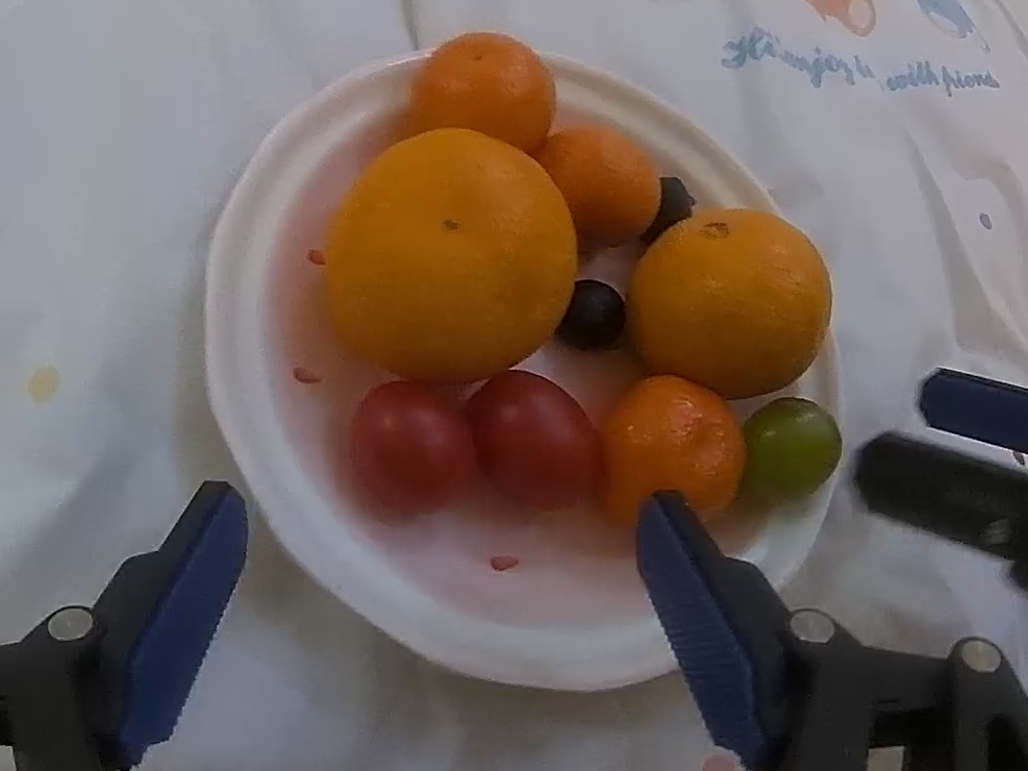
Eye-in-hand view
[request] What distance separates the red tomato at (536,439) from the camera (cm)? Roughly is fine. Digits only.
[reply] 15
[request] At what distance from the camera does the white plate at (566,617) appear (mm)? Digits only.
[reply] 149
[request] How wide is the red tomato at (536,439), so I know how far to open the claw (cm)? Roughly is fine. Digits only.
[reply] 3
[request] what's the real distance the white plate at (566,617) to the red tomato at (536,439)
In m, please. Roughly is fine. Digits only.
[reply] 0.05
